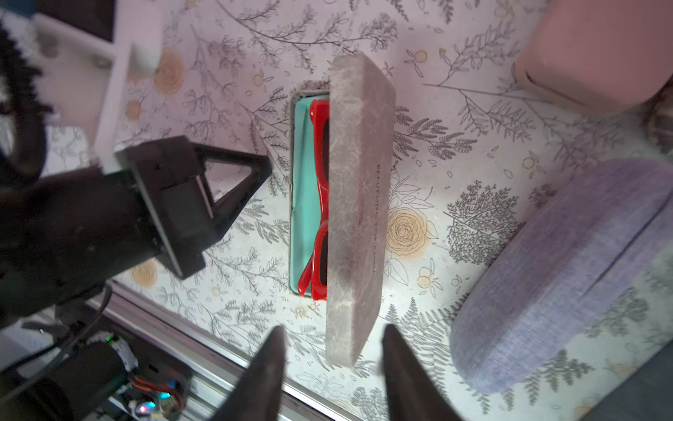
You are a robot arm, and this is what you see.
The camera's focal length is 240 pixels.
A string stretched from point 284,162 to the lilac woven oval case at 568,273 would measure 20 centimetres.
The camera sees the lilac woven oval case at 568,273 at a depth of 12 centimetres.
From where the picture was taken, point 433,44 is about 17 centimetres away.
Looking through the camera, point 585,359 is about 17 centimetres away.
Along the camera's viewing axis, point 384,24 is 18 centimetres out.
